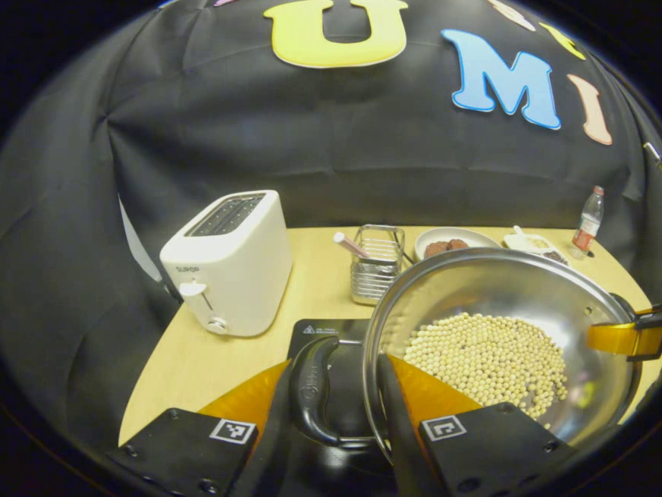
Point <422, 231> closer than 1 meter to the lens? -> yes
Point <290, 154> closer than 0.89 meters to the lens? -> yes
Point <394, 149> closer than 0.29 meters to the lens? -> no
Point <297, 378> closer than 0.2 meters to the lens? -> yes
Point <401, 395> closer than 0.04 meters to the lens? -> no
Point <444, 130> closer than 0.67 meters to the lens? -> yes
